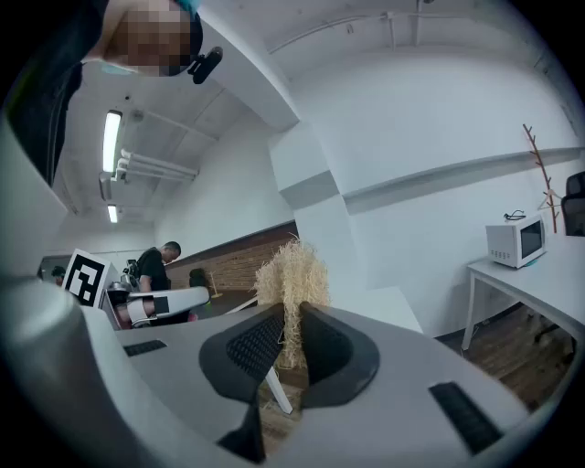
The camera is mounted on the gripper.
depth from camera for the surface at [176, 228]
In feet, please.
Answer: 7.8 feet
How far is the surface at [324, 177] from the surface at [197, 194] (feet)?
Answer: 6.8 feet
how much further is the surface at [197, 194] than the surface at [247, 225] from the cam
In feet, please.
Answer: 1.7 feet
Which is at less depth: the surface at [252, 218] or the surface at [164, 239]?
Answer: the surface at [252, 218]
